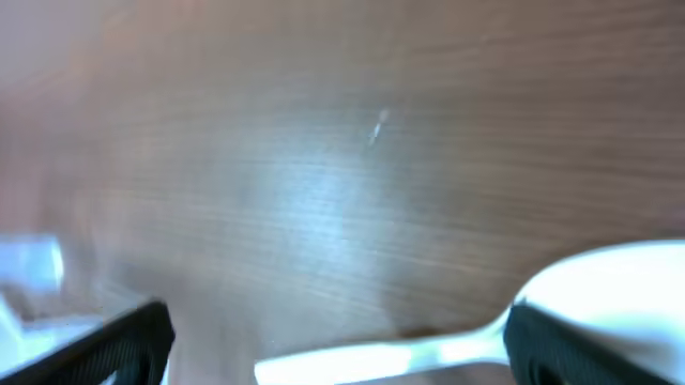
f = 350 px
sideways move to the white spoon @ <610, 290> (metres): 0.067 to the right
